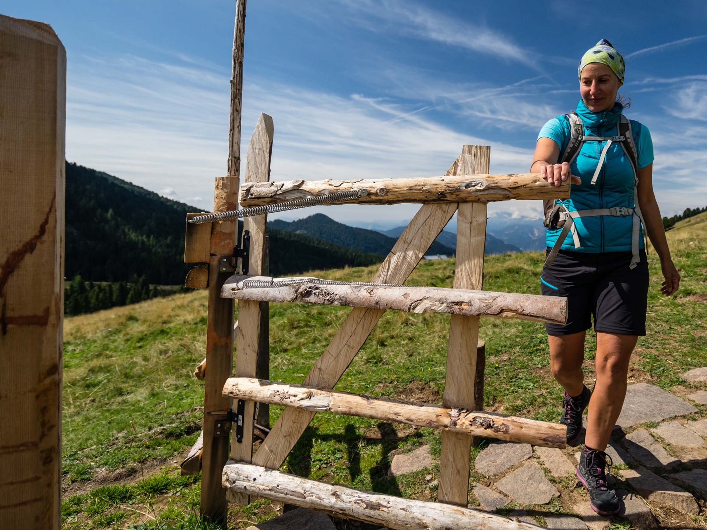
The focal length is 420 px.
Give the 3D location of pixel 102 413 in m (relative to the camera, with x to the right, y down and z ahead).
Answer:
(-3.59, 2.12, 6.00)

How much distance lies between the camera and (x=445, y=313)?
7.92ft

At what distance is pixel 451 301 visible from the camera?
2.40m

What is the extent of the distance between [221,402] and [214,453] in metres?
0.40

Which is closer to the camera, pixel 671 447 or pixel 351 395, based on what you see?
pixel 351 395

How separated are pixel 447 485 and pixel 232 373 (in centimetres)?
198

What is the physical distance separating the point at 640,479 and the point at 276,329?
6.49 m

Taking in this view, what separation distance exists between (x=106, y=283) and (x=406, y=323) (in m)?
77.4

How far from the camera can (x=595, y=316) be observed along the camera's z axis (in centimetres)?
289

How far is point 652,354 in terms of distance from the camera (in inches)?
198

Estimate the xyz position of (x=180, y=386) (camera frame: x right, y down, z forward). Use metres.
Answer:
(-2.73, 1.91, 6.60)

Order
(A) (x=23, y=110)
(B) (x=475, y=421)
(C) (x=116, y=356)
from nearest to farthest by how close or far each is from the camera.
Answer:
(A) (x=23, y=110) < (B) (x=475, y=421) < (C) (x=116, y=356)

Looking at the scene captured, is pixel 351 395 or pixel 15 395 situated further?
pixel 351 395

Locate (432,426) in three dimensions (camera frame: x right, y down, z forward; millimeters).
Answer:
(469, 961, 2500)

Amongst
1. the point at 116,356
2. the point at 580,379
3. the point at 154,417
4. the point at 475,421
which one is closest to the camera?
the point at 475,421

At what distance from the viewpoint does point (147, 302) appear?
19406 millimetres

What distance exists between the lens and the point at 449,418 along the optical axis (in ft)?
8.11

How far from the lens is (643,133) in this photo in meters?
2.76

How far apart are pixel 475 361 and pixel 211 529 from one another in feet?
7.52

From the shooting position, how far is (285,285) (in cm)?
277

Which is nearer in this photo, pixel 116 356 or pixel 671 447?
pixel 671 447

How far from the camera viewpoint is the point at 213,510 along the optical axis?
3191 mm

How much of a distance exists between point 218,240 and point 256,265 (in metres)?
0.33
